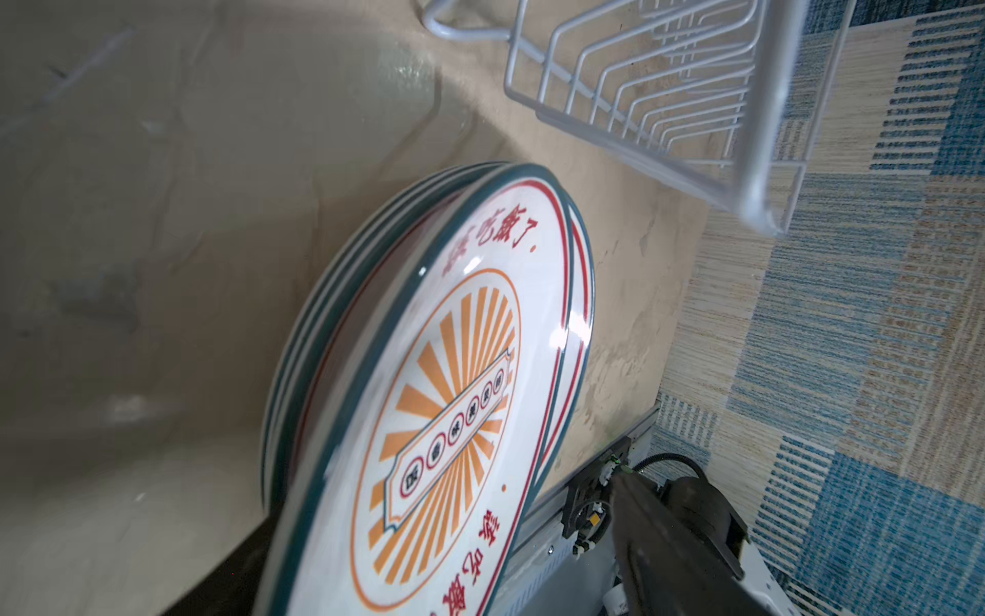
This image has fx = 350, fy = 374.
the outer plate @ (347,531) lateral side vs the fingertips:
Left.
